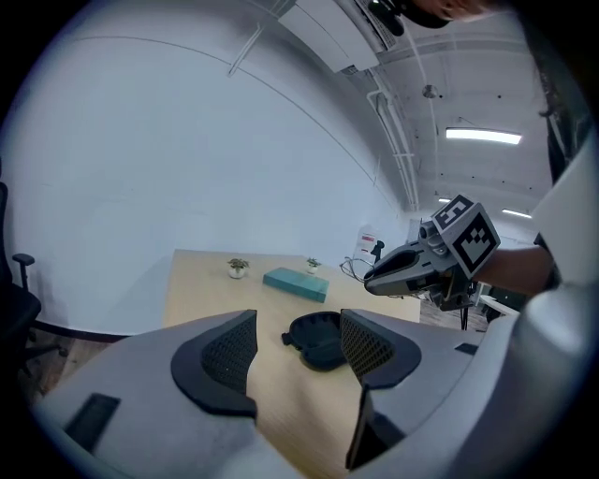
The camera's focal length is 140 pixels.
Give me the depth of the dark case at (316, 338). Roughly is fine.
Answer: 0.27 m.
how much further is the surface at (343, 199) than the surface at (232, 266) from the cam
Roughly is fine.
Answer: 1.29 m.
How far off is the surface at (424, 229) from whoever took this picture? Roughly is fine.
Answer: 0.18 m.
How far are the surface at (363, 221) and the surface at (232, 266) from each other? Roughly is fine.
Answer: 2.35 m.
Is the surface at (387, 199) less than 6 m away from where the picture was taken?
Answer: Yes.
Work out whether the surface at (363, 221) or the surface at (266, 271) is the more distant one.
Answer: The surface at (363, 221).
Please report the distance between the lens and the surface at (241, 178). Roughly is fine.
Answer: 0.92 m.
